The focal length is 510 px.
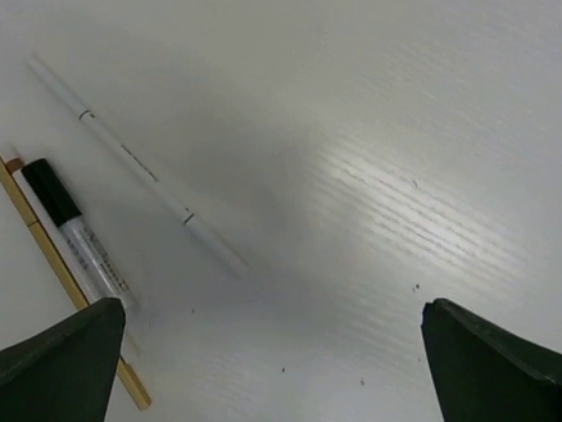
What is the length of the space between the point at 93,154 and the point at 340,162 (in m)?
0.126

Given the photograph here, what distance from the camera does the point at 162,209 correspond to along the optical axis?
0.259m

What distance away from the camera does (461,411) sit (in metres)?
0.117

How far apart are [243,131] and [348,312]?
0.352 ft

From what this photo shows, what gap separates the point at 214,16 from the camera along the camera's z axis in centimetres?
25.2

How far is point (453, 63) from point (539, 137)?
0.057m

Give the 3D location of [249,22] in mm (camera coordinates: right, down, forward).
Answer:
(-15, -92, 252)

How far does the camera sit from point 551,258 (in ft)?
0.843

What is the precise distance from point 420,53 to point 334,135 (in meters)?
0.058

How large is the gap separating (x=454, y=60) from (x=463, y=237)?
8.8cm

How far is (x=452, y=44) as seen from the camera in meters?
0.251

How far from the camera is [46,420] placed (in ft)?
0.319

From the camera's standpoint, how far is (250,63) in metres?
0.253

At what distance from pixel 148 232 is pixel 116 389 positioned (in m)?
0.087

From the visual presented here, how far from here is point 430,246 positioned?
258mm

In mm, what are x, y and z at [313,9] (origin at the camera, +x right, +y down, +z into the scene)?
(16, -98, 251)

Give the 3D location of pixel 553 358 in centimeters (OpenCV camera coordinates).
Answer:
(5.2, 2.8, 9.5)

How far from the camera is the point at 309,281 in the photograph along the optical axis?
260 millimetres
